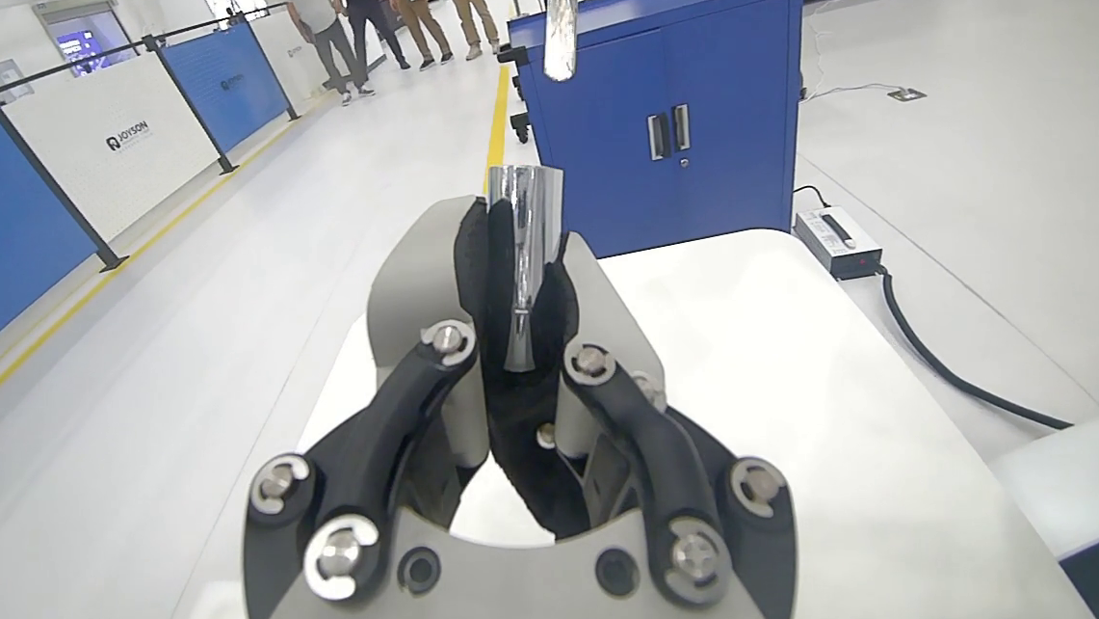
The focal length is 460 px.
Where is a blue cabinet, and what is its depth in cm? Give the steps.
Location: (667, 96)
Edge pixels: (531, 131), (800, 90)
Span in pixels = sqrt((800 - 531)^2 + (131 - 90)^2) = 272 px
Real span: about 61.7 cm
Distance = focal length * real span / span in pixels = 460 * 61.7 / 272 = 104.3 cm
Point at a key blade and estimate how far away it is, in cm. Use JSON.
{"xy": [560, 18], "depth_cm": 11.2}
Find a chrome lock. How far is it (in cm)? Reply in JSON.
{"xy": [522, 270], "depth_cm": 11.4}
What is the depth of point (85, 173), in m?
2.65
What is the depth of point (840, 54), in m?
2.65
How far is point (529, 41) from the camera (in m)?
1.01
